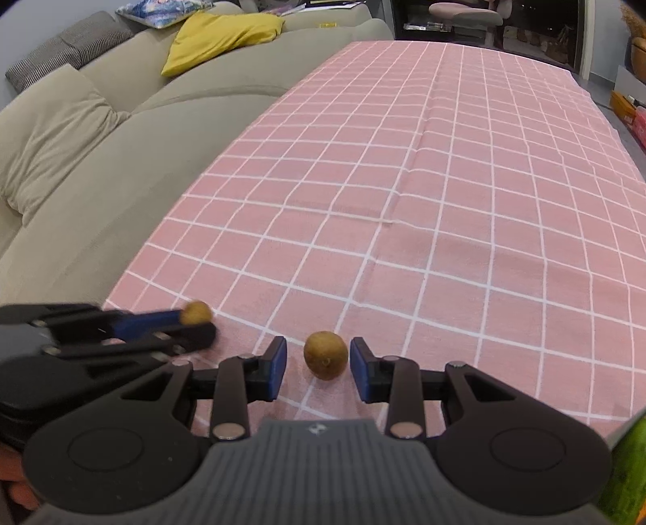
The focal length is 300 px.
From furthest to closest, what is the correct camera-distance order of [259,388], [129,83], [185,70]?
1. [185,70]
2. [129,83]
3. [259,388]

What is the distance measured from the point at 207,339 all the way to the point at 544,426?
182mm

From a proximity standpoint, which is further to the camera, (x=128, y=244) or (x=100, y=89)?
(x=100, y=89)

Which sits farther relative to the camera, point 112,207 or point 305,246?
point 112,207

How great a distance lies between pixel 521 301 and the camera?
17.7 centimetres

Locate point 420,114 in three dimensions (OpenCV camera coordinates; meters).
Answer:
(0.132, -0.205, 0.340)

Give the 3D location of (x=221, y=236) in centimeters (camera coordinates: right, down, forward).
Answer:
(-9.2, -3.5, 27.6)

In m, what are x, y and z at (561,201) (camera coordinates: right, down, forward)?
(0.235, -0.069, 0.217)

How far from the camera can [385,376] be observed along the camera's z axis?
9.8 centimetres

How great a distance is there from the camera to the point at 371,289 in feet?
0.69

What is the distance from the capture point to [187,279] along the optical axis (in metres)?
0.25

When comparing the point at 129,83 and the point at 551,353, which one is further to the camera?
the point at 129,83

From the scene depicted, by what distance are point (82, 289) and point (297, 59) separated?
707 millimetres

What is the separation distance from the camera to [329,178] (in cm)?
29.1

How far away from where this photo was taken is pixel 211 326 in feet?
0.61

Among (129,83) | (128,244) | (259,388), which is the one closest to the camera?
(259,388)

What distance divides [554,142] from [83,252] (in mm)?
646

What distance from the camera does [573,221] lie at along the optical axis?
20.2cm

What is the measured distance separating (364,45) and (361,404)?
0.82 meters

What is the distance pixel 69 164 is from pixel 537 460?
2.940ft

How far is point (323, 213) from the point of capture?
0.863 feet

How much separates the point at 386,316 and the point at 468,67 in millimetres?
561

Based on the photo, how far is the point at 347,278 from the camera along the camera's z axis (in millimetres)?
219
